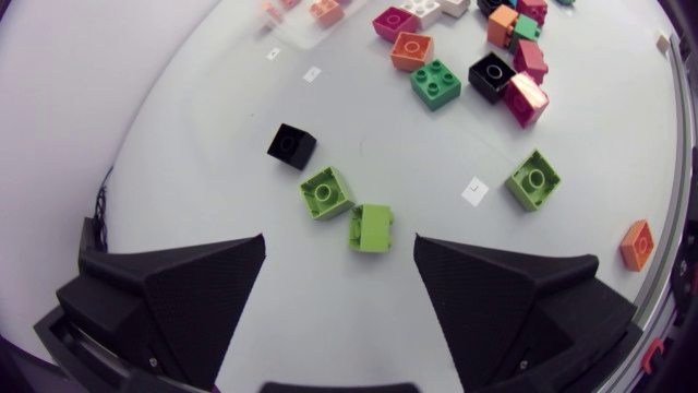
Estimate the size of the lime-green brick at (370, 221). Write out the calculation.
Actual size: about 3.1 cm
Opposite edges: (369, 252), (371, 204)
Size in the image = sqrt((371 - 369)^2 + (252 - 204)^2) = 48 px
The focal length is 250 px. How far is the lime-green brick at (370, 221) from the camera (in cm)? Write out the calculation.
Depth = focal length * actual size / size in the image = 250 * 3.1 / 48 = 16.1 cm
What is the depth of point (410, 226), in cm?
17.8
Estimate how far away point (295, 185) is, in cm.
22.5
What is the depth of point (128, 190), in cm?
39.4
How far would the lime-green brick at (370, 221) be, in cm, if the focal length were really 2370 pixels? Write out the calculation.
Depth = focal length * actual size / size in the image = 2370 * 3.1 / 48 = 153.1 cm
